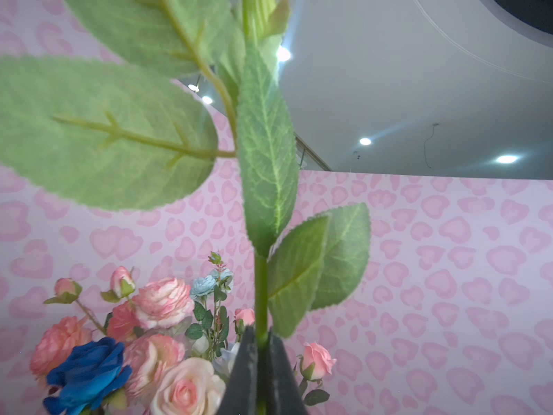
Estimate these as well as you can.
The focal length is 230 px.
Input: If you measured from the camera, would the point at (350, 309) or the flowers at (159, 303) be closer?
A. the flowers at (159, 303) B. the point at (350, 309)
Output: A. the flowers at (159, 303)
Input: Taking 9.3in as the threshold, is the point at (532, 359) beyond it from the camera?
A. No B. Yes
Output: B. Yes
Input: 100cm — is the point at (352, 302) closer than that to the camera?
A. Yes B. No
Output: A. Yes
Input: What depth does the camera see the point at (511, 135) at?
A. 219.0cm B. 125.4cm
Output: A. 219.0cm
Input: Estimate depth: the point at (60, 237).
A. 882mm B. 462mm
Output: B. 462mm
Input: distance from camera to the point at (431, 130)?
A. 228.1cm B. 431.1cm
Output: A. 228.1cm
